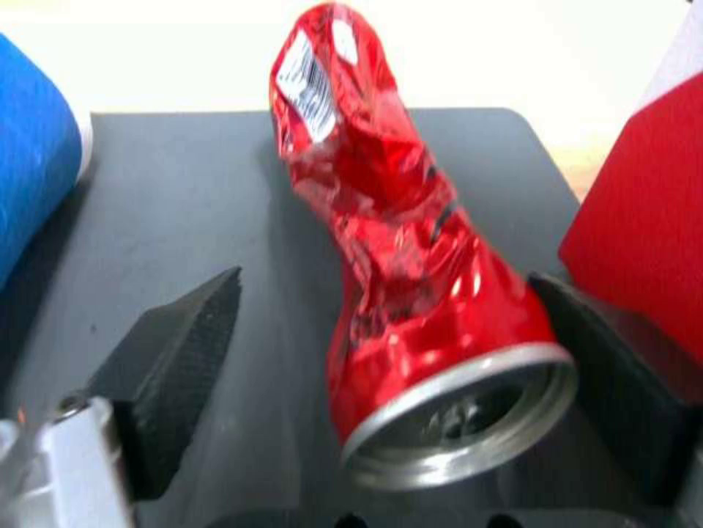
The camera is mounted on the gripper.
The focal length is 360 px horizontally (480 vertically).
- For the point at 643,119 and the point at 94,241, which is farther from the camera?
- The point at 94,241.
- The point at 172,198 is it farther from camera than the point at 297,145?
- Yes.
- Compute the norm of the vector from the point at 67,329 to the point at 296,328.
- 3.1 in.
- Looking at this photo, is the point at 506,129 or the point at 67,329 farther from where the picture was taken?
- The point at 506,129.
- Calculate the distance from the point at 172,198 to the point at 506,129.
- 7.0 in.
- Could you tell me how far apart the point at 94,241 and the point at 643,119 really are?
- 7.7 in.
- Find the distance between the point at 296,328 and the camera.
- 5.0 in.
